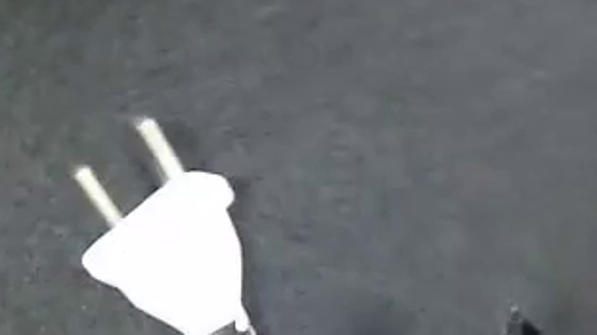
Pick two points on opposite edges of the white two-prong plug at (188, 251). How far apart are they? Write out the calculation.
Physical size ≈ 2.9 cm
Edges: (141, 309), (235, 195)
Size in the image = √((235 − 141)² + (309 − 195)²) = 148 px
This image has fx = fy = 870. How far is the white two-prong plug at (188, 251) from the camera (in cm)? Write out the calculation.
Distance from the camera = focal length × physical size / size in the image = 870 × 2.9 / 148 = 17.0 cm
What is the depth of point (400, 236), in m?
0.161
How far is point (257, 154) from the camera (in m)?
0.153
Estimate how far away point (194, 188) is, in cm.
15.4
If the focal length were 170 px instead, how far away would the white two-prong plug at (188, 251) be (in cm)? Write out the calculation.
Distance from the camera = focal length × physical size / size in the image = 170 × 2.9 / 148 = 3.3 cm
